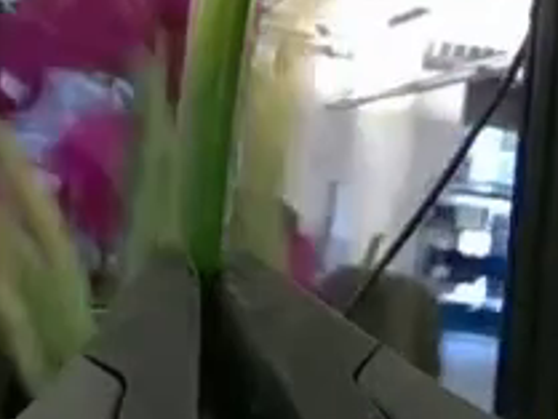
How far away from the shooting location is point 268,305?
0.286 feet

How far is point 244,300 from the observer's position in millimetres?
88

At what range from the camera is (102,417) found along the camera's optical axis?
2.51 inches

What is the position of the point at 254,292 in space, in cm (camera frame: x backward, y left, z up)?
(-9.0, 0.3, -0.8)

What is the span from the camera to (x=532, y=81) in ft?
1.90

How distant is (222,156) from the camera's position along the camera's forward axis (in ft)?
0.33

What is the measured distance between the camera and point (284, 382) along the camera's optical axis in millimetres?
73

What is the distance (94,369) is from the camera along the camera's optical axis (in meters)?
0.07

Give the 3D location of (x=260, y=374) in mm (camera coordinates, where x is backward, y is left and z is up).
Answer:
(-78, 2, -14)

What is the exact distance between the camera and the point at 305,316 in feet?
0.28

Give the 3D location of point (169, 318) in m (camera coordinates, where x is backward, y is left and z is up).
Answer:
(-0.083, 0.011, -0.010)

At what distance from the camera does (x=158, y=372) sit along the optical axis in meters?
0.07
